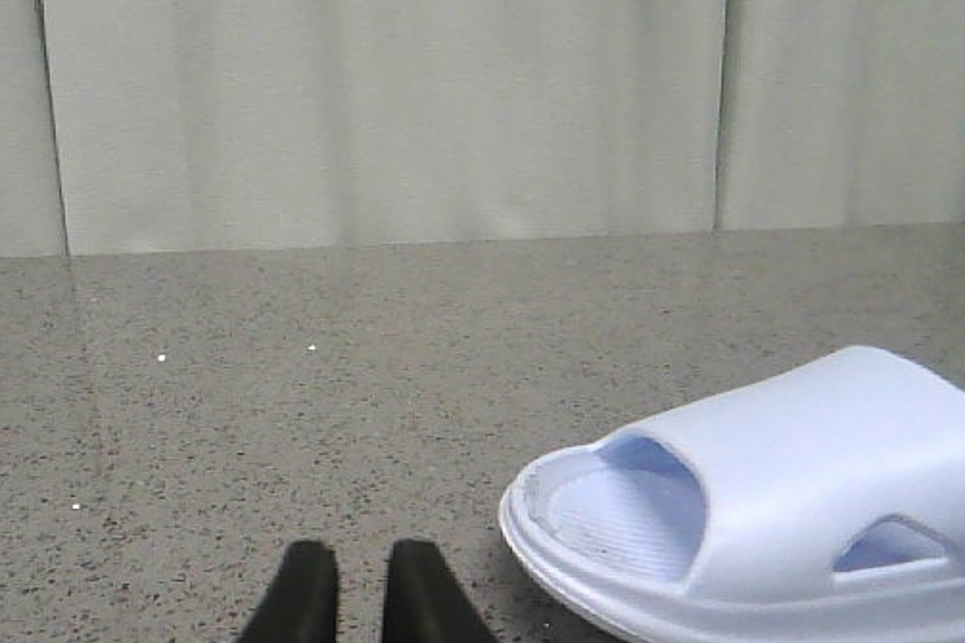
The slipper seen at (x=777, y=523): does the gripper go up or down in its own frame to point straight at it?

Down

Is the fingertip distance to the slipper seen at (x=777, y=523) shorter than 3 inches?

No

